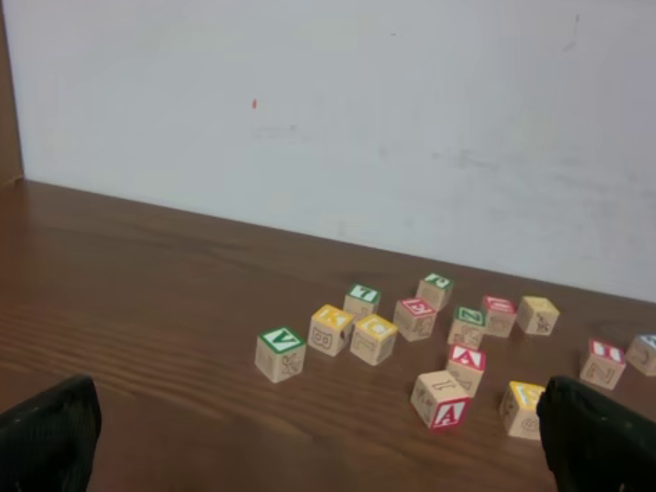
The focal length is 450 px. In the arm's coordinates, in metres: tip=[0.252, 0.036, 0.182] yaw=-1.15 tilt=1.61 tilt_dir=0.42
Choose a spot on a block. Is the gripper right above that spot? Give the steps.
Block: at (280, 353)
Where the gripper would land: below the image
Error right in the image: about -0.003 m
Error up in the image: about 0.218 m
Image right, in the arm's axes = (cos(yaw), sin(yaw)) = (cos(-1.15), sin(-1.15)) = (0.408, -0.913)
Image up, in the arm's axes = (-sin(yaw), cos(yaw)) = (0.913, 0.408)
Move = error right * image right + error up * image up = -0.003 * (0.408, -0.913) + 0.218 * (0.913, 0.408) = (0.198, 0.092) m
Target = tip + move = (0.252, 0.036) + (0.198, 0.092) = (0.450, 0.128) m
Distance to move = sqrt(0.198^2 + 0.092^2) = 0.218 m
Lined up (within 0.02 m)? 0.218 >= 0.02, so no
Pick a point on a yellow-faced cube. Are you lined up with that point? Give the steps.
Yellow-faced cube: at (521, 399)
Where the gripper would land: below the image
Error right in the image: about 0.185 m
Error up in the image: about 0.194 m
Image right, in the arm's axes = (cos(yaw), sin(yaw)) = (cos(-1.15), sin(-1.15)) = (0.408, -0.913)
Image up, in the arm's axes = (-sin(yaw), cos(yaw)) = (0.913, 0.408)
Move = error right * image right + error up * image up = 0.185 * (0.408, -0.913) + 0.194 * (0.913, 0.408) = (0.253, -0.090) m
Target = tip + move = (0.252, 0.036) + (0.253, -0.090) = (0.505, -0.054) m
Distance to move = sqrt(0.253^2 + (-0.090)^2) = 0.269 m
Lined up (within 0.02 m)? 0.269 >= 0.02, so no
